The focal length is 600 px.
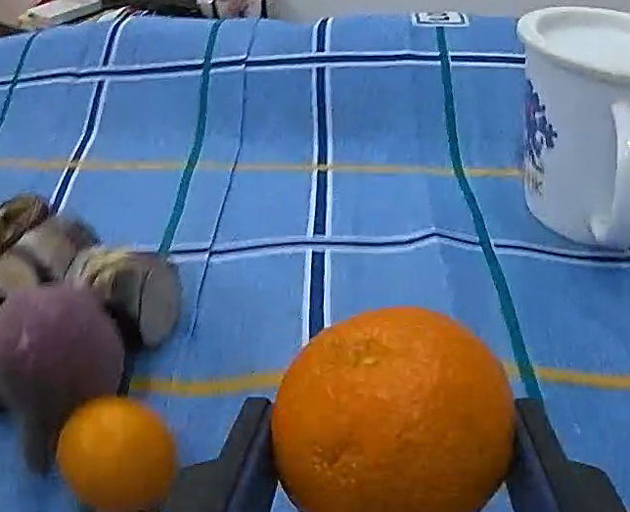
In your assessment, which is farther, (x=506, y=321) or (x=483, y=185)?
(x=483, y=185)

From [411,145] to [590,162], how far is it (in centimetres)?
12.3

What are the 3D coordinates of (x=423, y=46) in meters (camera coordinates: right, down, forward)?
(0.066, -0.132, 0.359)

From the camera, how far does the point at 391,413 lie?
94 mm

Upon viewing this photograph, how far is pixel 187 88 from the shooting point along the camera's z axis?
0.37 meters

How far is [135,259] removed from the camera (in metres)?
0.23

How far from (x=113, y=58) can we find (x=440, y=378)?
0.37 m

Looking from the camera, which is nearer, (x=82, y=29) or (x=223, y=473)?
(x=223, y=473)

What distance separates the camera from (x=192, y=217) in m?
0.30

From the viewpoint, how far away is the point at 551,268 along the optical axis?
0.834 ft

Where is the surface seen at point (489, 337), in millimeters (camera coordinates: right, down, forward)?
(64, 30, 215)

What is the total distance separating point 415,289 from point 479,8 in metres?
1.20

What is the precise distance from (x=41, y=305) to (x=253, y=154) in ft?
0.62

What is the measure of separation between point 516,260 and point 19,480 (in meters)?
0.22

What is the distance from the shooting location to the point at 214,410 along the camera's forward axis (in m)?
0.20

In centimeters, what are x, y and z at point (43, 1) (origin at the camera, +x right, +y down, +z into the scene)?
(-118.9, -107.1, 222.5)

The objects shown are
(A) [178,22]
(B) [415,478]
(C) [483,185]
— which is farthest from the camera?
(A) [178,22]

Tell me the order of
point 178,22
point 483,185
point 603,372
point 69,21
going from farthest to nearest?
point 69,21 → point 178,22 → point 483,185 → point 603,372

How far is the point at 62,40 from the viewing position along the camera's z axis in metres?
0.40

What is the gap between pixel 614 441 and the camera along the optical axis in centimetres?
17.6

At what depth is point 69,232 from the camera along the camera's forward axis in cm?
24.7

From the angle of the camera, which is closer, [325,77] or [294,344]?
[294,344]

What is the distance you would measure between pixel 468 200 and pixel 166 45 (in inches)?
9.09
